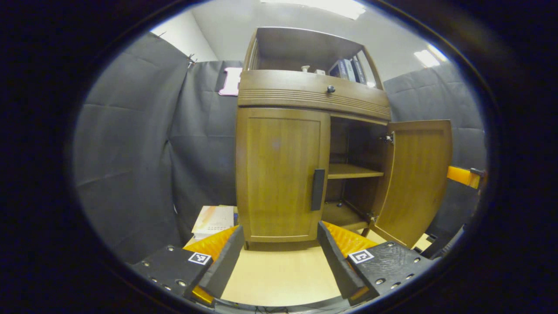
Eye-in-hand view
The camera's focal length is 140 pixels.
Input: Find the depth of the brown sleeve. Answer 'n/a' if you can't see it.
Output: n/a
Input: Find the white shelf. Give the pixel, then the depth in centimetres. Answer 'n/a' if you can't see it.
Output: n/a
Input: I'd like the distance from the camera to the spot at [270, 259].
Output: Roughly 13.0 cm
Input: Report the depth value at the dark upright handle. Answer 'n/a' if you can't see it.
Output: Roughly 12.0 cm
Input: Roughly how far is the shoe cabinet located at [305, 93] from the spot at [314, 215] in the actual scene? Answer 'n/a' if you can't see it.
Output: Roughly 13.6 cm
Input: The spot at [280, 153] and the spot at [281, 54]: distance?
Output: Roughly 21.5 cm
